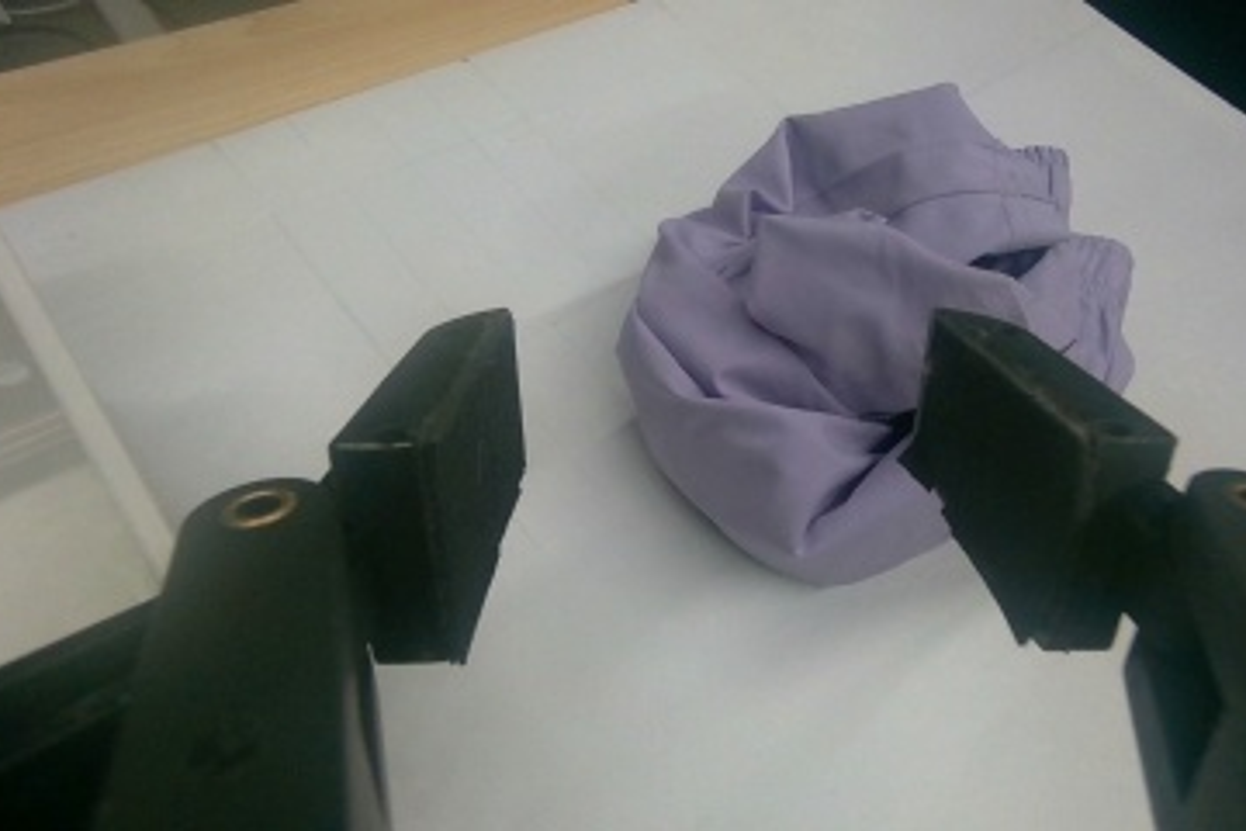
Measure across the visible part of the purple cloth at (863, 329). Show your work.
Real size ≈ 17.7 cm
Edges: (679, 488), (1065, 157)
Size in the image = √((1065 − 679)² + (488 − 157)²) = 508 px
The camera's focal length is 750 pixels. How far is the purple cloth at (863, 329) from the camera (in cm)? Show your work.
Distance from the camera = focal length × real size ÷ size in the image = 750 × 17.7 ÷ 508 = 26.1 cm
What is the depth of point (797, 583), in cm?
25.7
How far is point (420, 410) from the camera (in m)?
0.08
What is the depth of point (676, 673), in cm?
23.4
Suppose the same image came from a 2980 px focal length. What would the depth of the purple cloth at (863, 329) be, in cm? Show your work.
Distance from the camera = focal length × real size ÷ size in the image = 2980 × 17.7 ÷ 508 = 103.8 cm
